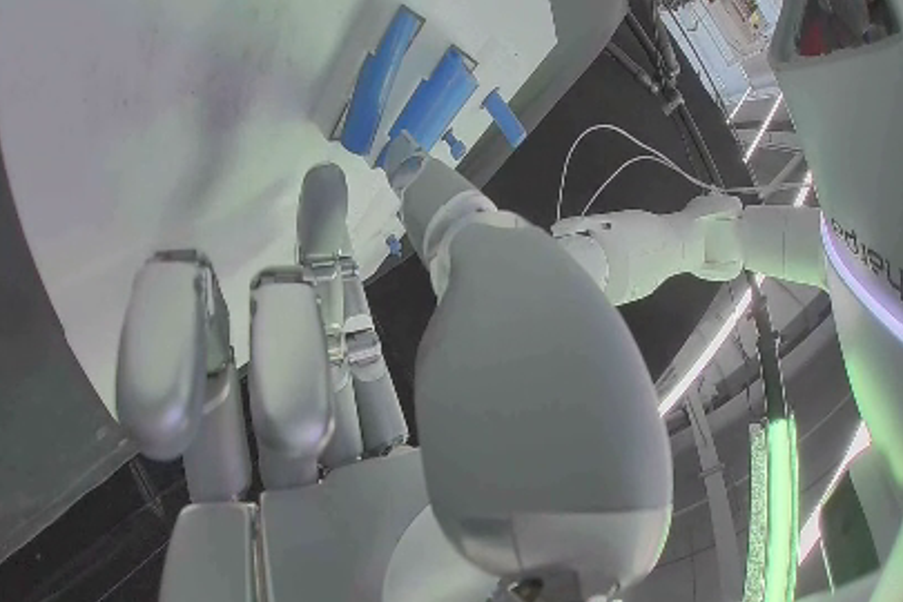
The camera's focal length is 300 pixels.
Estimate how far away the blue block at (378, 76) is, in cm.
10.1
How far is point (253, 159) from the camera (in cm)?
11.2
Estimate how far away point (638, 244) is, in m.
0.361
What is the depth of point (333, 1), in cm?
8.4
